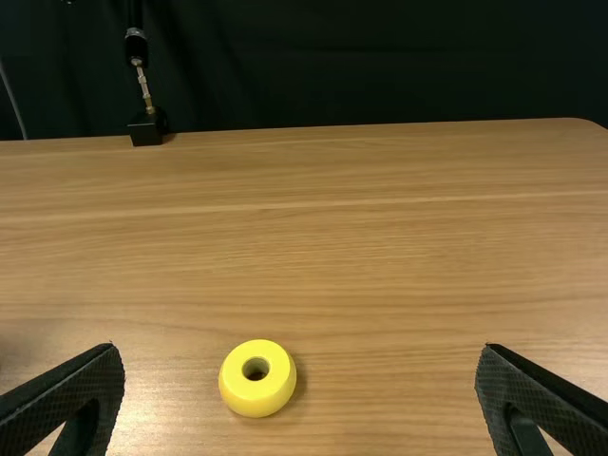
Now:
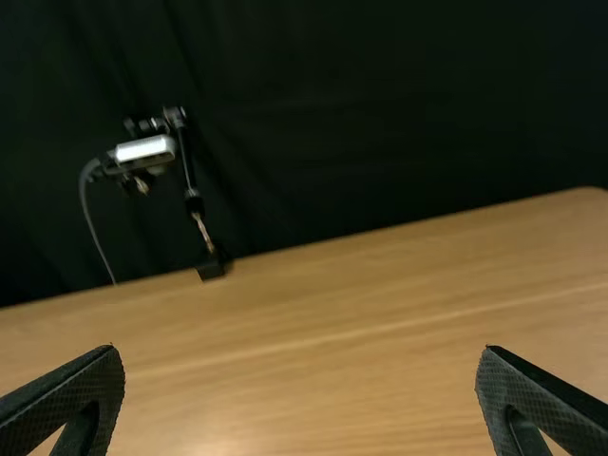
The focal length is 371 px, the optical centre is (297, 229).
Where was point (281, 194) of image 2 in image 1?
[245, 72]
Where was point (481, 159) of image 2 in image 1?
[471, 71]
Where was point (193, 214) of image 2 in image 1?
[133, 60]
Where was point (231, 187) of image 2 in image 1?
[187, 52]
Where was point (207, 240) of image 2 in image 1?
[146, 98]
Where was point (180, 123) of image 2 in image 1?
out of view
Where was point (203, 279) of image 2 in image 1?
[135, 145]
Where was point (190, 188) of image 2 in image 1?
[134, 26]
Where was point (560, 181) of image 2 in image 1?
[544, 115]
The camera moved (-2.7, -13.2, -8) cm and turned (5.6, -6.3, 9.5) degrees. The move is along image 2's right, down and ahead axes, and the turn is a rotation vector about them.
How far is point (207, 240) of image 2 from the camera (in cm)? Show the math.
Same point in image 1: (146, 98)
Lens distortion: small
Corrected for the turn = (146, 98) rotated by (-5.6, 6.3, -9.5) degrees = (180, 163)
Parallax in y = 163 - 240 = -77 px
Pixels from centre = 163 - 229 = -66 px
Depth = (focal length * move down - pixels from centre * move ahead) / parallax = (371 * (-13.2) - (-66) * (-8)) / (-77) = (-4897.2 - 528) / (-77) = -5425.2 / (-77) = 70.5 cm
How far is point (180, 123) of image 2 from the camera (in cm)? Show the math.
Same point in image 1: out of view, so can't triangulate
Depth: about 71.0 cm
